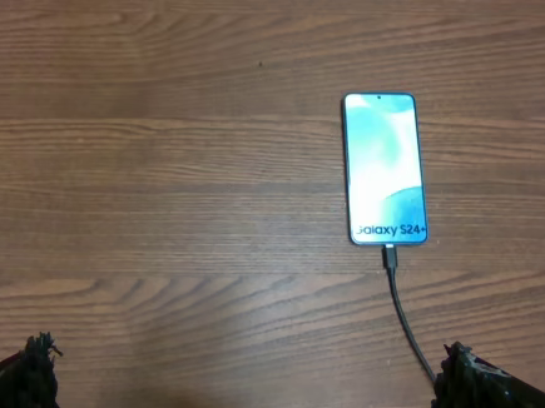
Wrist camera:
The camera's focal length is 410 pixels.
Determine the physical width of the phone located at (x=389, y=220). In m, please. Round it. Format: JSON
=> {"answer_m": 0.07}
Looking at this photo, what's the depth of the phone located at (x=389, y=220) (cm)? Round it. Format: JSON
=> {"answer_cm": 39}
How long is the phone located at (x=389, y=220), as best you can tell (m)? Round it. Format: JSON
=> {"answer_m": 0.16}
